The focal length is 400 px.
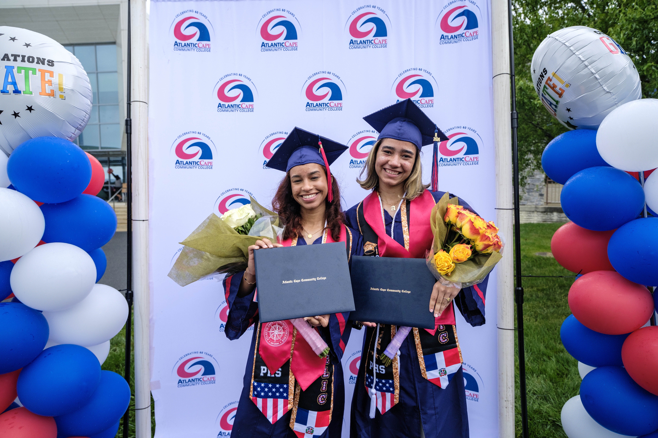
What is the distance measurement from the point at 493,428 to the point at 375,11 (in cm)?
335

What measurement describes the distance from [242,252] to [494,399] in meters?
2.37

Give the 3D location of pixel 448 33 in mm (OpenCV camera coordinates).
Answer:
(905, -1411, 3018)

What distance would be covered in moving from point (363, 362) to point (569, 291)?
1121 mm

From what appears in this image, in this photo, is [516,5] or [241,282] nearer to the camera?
[241,282]

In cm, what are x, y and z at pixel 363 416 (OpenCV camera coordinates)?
(19, 107, 215)

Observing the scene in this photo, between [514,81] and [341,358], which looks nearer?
[341,358]

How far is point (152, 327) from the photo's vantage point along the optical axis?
3.10 m

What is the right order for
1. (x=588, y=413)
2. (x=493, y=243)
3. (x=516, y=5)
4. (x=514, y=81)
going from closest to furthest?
(x=493, y=243) → (x=588, y=413) → (x=514, y=81) → (x=516, y=5)

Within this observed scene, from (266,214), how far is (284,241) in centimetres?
20

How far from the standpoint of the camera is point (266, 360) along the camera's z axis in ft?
6.75

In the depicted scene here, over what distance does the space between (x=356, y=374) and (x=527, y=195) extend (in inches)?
736

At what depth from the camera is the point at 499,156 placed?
2832mm

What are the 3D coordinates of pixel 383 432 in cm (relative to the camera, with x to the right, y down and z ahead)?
(28, 112, 207)

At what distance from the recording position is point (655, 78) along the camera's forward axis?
5340 mm

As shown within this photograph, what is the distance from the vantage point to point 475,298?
6.82 ft

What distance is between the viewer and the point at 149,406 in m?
2.98

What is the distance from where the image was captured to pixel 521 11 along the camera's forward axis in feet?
23.5

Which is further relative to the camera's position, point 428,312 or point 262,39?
point 262,39

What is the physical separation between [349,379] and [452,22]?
2927 millimetres

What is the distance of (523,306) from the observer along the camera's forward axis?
5410 millimetres

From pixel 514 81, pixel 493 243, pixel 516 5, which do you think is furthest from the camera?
pixel 516 5

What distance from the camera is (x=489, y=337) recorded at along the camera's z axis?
10.1 feet
